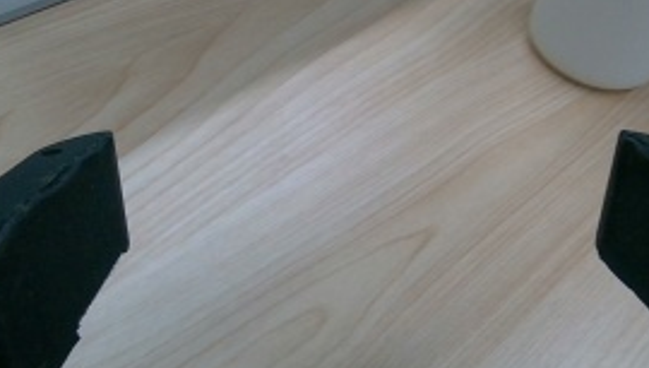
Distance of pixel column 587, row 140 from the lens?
22.6cm
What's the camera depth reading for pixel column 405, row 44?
24.5cm
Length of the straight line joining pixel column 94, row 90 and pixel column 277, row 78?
7.4cm
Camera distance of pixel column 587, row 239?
19.8cm
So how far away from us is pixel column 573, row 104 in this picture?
23.7cm
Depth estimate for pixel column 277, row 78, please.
22.4cm
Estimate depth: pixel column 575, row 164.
21.7cm
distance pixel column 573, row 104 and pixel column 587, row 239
7.1cm
